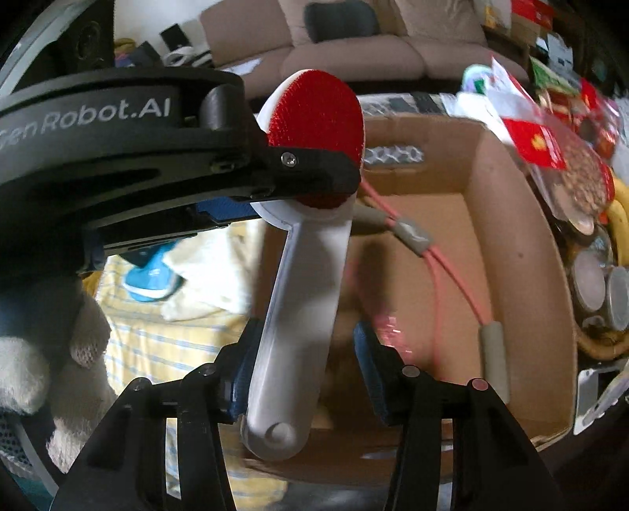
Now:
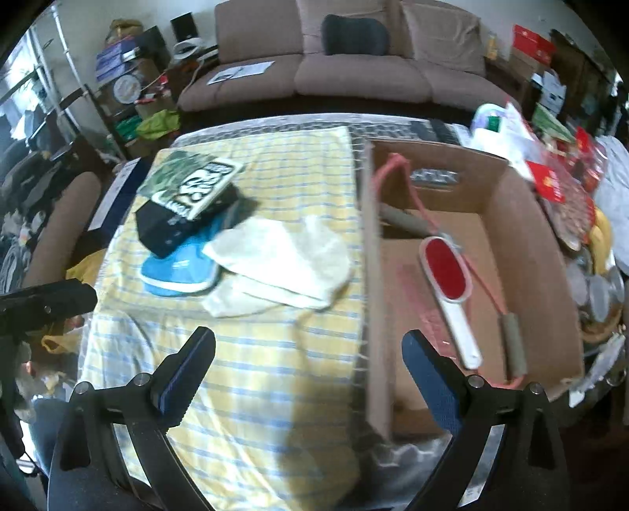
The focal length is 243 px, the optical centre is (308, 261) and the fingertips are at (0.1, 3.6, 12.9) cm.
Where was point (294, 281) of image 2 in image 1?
[228, 288]
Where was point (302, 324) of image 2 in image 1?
[231, 329]
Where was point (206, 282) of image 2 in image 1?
[166, 289]
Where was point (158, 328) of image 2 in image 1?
[127, 330]
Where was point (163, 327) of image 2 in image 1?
[131, 329]
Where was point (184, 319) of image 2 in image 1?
[146, 322]
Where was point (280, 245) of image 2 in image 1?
[222, 252]
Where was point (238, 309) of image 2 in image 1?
[186, 313]
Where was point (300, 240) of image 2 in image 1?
[239, 247]
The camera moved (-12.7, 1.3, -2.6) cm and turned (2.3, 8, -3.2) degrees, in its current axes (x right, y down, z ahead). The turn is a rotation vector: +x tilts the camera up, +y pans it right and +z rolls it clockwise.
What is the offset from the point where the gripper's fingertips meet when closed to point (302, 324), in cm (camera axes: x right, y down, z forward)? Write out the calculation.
In image 1: (231, 329)
Lens distortion: small
Without the rotation = (231, 329) rotated by (-2.3, -8, 3.2) degrees = (186, 338)
Disparity in x = 186 - 302 = -116 px
Pixels from centre = 186 - 308 = -122 px
Depth = (focal length * move right - pixels from centre * move ahead) / disparity = (243 * (-12.7) - (-122) * (-2.6)) / (-116) = (-3086.1 - 317.2) / (-116) = -3403.3 / (-116) = 29.3 cm
Right of the camera = (x - centre x) * depth / focal length = (302 - 308) * 29.3 / 243 = -0.7 cm
Down from the camera = (y - centre y) * depth / focal length = (324 - 261) * 29.3 / 243 = 7.6 cm
From the fingertips = (right, down, depth) - fingertips = (-0.7, 7.6, 29.3) - (0.1, 3.6, 12.9) = (-0.8, 4.0, 16.4) cm
Is that point where the fingertips would close? no
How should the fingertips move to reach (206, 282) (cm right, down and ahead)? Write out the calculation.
In image 1: (166, 289)
Lens distortion: too large to triangulate
Depth by eye ≈ 33.3 cm
Right of the camera ≈ -14.9 cm
Down from the camera ≈ 3.0 cm
From the fingertips = (right, down, depth) - fingertips = (-14.9, 3.0, 33.3) - (0.1, 3.6, 12.9) = (-15.0, -0.6, 20.4) cm
Is that point where the fingertips would close? no
